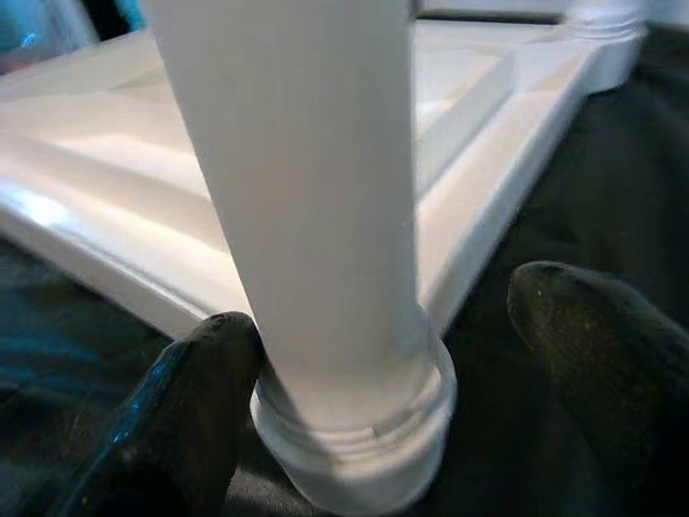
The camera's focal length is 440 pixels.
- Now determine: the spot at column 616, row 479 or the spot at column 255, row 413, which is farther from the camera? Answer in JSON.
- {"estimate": "spot at column 255, row 413"}
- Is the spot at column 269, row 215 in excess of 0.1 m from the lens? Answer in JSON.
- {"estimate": false}
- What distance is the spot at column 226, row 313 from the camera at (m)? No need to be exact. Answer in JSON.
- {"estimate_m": 0.09}
